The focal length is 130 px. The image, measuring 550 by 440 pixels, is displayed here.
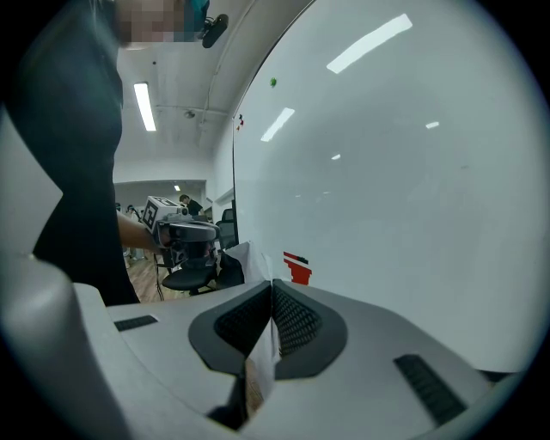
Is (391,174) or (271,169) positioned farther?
(271,169)

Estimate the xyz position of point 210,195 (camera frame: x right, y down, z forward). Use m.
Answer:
(-1.865, -0.680, 3.530)

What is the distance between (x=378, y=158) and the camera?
148 mm

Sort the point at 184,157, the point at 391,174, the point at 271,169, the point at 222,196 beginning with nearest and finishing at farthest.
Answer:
the point at 391,174
the point at 271,169
the point at 222,196
the point at 184,157

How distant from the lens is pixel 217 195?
2833mm

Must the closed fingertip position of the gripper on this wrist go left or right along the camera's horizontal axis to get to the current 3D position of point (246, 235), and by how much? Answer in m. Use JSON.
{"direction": "left", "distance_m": 0.142}

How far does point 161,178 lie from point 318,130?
4.282 m

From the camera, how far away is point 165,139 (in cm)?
244.5

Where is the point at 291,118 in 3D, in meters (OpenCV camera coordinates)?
(0.042, -0.253, 0.278)

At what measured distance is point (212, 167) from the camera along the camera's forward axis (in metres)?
3.489

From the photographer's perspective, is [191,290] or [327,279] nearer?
[327,279]

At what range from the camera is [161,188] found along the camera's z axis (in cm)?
345.0

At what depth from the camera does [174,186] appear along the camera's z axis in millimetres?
3628

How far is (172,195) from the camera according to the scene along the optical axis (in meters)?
3.697

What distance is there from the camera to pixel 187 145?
2991 mm

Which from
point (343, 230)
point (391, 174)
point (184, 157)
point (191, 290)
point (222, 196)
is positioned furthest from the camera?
point (184, 157)

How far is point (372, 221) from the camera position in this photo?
0.171 metres

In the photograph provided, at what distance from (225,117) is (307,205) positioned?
306.2 cm

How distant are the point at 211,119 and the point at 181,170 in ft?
5.783

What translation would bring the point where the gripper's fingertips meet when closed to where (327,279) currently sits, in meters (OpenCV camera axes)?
(0.119, 0.076, 0.144)

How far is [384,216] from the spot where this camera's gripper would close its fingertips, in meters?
0.179

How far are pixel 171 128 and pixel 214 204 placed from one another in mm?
2188

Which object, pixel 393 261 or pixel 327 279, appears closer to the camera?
pixel 393 261

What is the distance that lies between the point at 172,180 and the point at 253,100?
12.772 feet

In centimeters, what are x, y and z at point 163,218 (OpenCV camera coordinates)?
(-24.8, 0.0, 23.8)

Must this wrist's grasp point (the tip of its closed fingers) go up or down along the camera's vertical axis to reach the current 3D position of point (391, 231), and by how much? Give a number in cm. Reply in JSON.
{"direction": "up", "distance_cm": 3.5}

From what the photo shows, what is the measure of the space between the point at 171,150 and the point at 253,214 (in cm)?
405.7
